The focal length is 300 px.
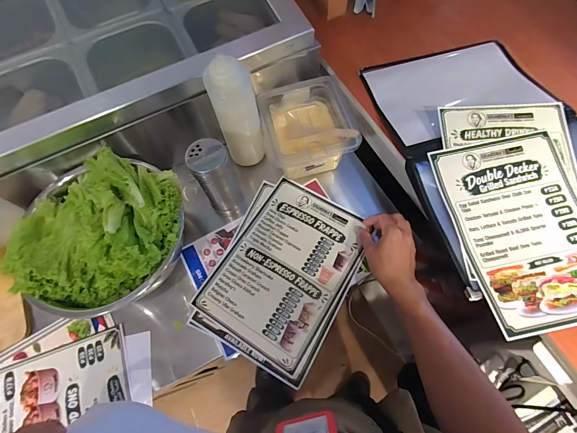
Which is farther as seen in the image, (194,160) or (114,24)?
(114,24)

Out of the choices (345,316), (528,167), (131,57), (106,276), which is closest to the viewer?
(106,276)

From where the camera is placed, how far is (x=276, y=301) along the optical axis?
0.516 metres

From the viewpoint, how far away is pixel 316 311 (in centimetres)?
50.5

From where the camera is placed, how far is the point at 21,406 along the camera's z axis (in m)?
0.468

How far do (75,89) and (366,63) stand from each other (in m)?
0.546

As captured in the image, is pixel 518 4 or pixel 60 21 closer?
pixel 60 21

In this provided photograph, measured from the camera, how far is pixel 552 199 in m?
0.481

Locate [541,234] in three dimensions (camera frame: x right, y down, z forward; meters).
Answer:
(0.388, 0.027, 0.462)

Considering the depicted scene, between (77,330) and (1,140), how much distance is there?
0.317 m

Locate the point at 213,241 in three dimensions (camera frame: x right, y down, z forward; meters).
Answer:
(-0.140, 0.046, 0.562)

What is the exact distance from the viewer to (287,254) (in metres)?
0.547

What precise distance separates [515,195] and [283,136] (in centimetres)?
41.1

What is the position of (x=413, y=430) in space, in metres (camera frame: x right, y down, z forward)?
(0.172, 0.295, 0.416)

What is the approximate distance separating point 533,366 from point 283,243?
431 millimetres

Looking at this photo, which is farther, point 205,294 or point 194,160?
point 205,294

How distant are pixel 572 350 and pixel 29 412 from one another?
0.798m

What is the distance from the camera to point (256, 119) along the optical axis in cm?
52.5

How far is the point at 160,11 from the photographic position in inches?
21.80

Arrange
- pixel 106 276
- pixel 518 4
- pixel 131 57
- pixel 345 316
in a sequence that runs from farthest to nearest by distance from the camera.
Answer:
pixel 345 316, pixel 518 4, pixel 131 57, pixel 106 276

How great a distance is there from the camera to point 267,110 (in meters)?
0.555

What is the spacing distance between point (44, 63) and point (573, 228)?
2.935 ft

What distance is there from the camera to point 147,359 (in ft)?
1.602
